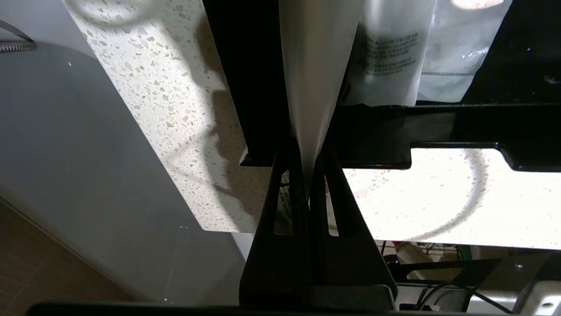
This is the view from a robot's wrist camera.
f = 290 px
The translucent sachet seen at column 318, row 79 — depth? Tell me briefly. From the lens, the translucent sachet seen at column 318, row 79 is about 9.7cm away.
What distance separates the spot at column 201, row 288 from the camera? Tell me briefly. The camera sees the spot at column 201, row 288 at a depth of 152.9cm.
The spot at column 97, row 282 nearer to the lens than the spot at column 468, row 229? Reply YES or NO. NO
